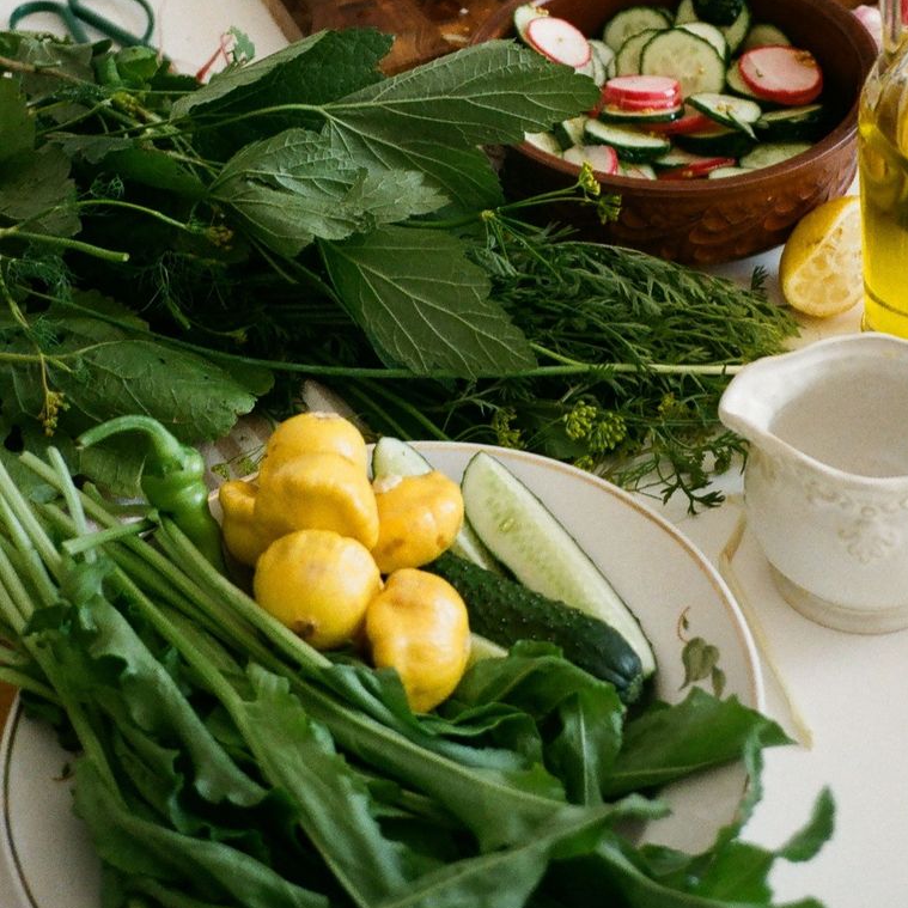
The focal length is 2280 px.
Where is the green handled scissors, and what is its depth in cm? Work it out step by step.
Position in the image: (89, 13)
Edge pixels: (16, 7), (152, 18)
Size in the image = √((152 − 16)² + (18 − 7)²) = 136 px
Real size ≈ 9.2 cm
Distance = focal length × real size / size in the image = 2280 × 9.2 / 136 = 154.2 cm
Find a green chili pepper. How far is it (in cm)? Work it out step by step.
Position in the image: (169, 479)
Edge pixels: (121, 418), (224, 568)
Size in the image = √((224 − 121)² + (568 − 418)²) = 182 px
Real size ≈ 8.2 cm
Distance = focal length × real size / size in the image = 2280 × 8.2 / 182 = 102.7 cm
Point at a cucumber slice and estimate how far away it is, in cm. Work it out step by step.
Position in the image: (542, 550)
Edge pixels: (464, 470), (653, 671)
Size in the image = √((653 − 464)² + (671 − 470)²) = 276 px
Real size ≈ 13.0 cm
Distance = focal length × real size / size in the image = 2280 × 13.0 / 276 = 107.4 cm
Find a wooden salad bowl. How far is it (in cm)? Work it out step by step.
Position in the image: (707, 200)
Edge pixels: (475, 36), (853, 157)
Size in the image = √((853 − 475)² + (157 − 36)²) = 397 px
Real size ≈ 22.0 cm
Distance = focal length × real size / size in the image = 2280 × 22.0 / 397 = 126.3 cm
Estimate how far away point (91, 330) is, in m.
1.165
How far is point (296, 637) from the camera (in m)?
0.981
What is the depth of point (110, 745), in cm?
96.6
